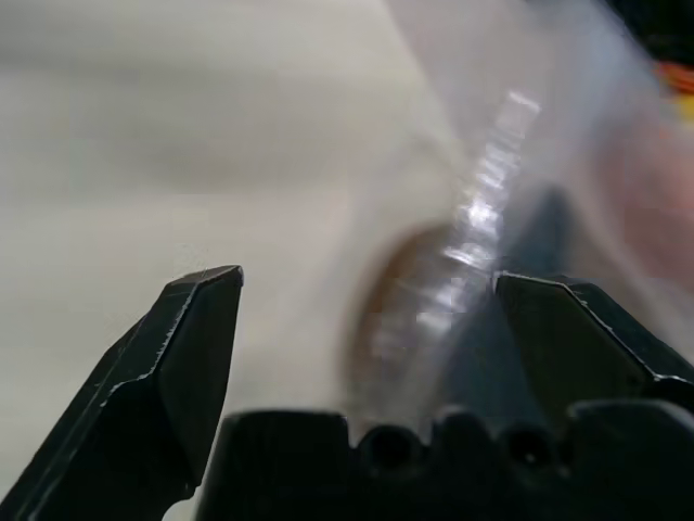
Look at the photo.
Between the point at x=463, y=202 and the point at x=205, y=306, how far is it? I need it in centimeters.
22.5 centimeters
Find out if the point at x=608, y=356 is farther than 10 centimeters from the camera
no
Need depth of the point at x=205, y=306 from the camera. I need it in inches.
3.0 inches
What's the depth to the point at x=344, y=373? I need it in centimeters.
17.9 centimeters
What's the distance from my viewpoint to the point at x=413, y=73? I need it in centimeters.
31.4 centimeters
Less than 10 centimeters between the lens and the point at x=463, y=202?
no
